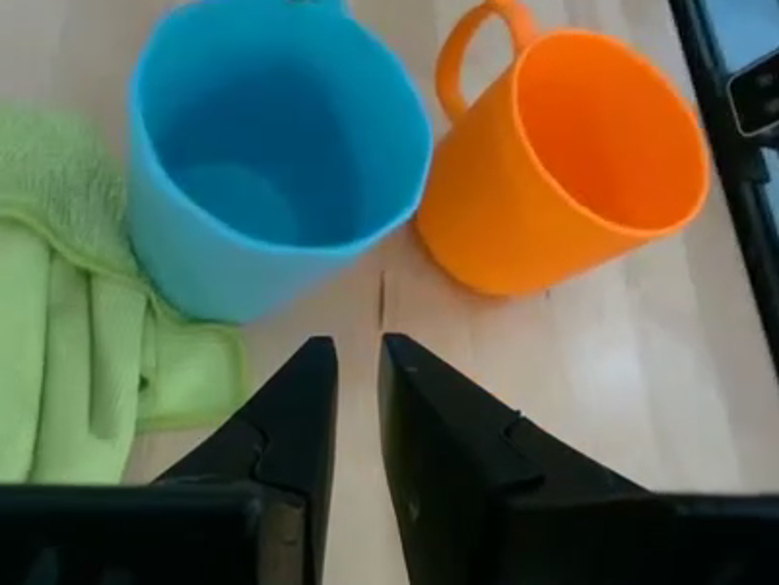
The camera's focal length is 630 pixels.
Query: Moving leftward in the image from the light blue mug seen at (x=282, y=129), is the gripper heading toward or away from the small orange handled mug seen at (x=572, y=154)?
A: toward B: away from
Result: B
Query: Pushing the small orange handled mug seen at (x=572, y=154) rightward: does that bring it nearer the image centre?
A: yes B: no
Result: B
